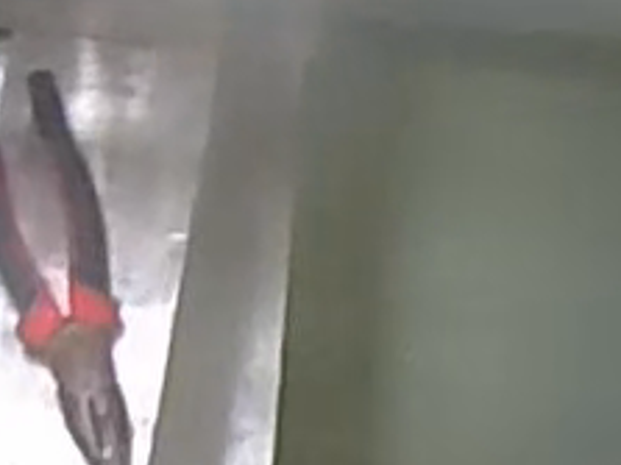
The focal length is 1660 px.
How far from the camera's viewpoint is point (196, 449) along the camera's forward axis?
0.850 meters

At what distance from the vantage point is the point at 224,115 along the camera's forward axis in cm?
85.8

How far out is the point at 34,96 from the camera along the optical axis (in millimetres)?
776

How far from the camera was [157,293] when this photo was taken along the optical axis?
0.743m

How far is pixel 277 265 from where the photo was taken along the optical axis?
2.937 ft

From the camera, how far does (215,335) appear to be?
870mm

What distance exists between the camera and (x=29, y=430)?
711 mm

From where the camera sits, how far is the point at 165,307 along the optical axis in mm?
741

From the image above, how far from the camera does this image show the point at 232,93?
863 mm
